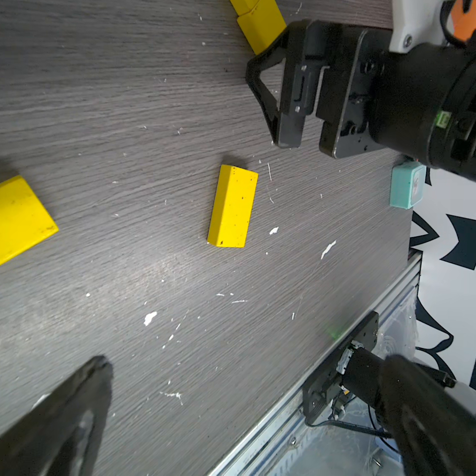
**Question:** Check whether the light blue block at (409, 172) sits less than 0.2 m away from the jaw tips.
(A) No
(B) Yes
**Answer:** A

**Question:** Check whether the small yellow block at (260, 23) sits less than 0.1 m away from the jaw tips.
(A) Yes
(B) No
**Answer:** B

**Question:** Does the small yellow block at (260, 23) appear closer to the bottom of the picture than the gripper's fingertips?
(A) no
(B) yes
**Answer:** A

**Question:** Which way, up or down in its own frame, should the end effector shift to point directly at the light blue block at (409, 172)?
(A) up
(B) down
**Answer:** B

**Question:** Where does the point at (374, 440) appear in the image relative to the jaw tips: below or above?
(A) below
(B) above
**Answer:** A

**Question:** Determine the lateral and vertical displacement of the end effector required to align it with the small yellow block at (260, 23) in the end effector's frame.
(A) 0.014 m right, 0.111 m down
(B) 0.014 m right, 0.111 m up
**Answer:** B

